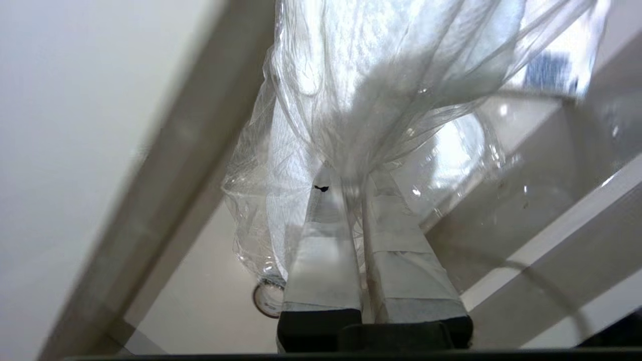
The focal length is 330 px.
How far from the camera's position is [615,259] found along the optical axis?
0.609ft

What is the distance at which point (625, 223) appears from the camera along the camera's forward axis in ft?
0.625

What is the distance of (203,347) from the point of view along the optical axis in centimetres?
56.8

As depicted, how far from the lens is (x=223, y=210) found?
0.478 meters

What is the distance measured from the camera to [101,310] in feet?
1.405

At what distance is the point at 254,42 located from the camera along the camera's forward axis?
0.278 meters

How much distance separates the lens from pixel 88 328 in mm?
423
